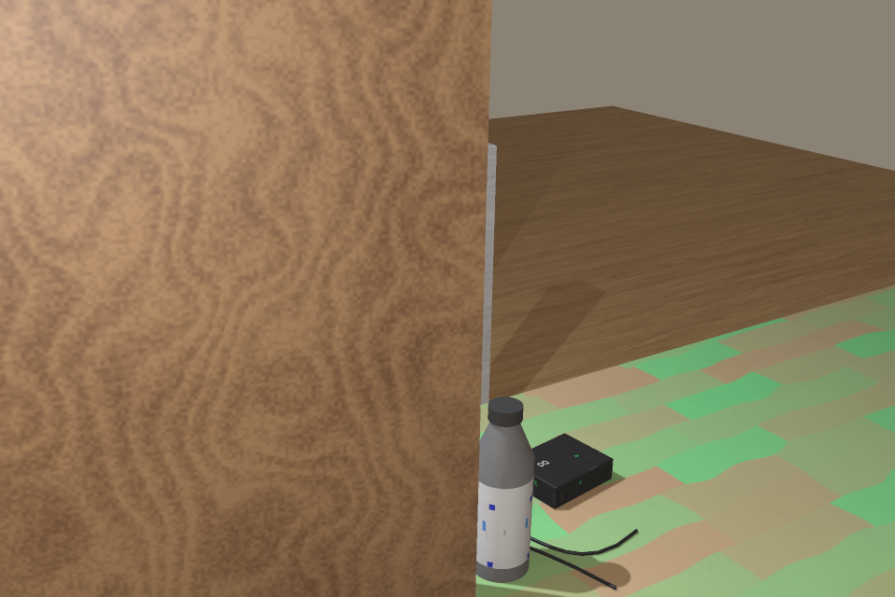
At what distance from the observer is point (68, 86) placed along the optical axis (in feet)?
1.110

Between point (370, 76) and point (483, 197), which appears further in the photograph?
point (483, 197)

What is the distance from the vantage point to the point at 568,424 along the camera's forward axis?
108.2cm

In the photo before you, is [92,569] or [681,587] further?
[681,587]

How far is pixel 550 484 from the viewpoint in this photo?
918mm

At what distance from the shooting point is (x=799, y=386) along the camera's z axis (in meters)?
1.181

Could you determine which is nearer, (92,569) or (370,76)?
(370,76)

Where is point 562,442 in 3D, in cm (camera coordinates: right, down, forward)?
(12.4, 15.5, 99.3)

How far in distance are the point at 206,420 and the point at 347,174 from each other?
124 millimetres

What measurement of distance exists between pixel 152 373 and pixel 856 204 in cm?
440.2

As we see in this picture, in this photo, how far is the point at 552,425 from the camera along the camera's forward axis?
3.541 ft

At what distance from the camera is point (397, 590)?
18.66 inches

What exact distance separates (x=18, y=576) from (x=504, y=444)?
17.44 inches

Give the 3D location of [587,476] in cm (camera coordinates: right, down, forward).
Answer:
(14.4, 18.2, 94.3)

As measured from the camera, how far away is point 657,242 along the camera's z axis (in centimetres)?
371.5

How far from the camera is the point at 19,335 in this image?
36.4 centimetres

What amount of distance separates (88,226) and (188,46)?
0.080 meters
